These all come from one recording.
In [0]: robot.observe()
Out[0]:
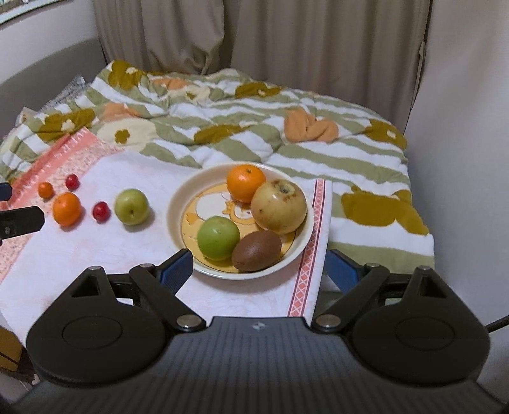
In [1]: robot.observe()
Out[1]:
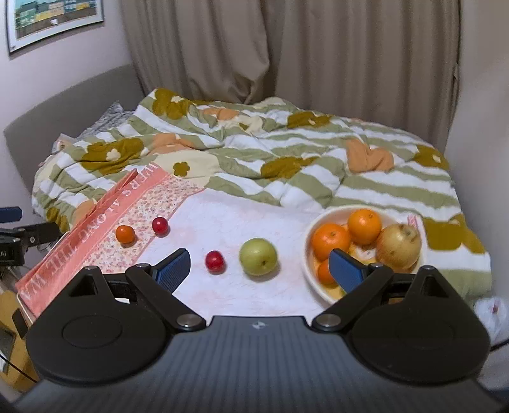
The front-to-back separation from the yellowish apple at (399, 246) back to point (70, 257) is 71 millimeters.
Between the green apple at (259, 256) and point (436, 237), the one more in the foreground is the green apple at (259, 256).
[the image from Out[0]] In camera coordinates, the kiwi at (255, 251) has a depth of 249 millimeters.
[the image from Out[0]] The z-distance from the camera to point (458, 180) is 576 millimeters.
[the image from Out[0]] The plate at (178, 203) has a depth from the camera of 331 millimeters.
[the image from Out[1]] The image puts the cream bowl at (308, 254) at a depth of 328 millimeters.
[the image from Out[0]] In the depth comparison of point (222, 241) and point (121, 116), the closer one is point (222, 241).
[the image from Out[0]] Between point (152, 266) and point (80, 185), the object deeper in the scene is point (80, 185).
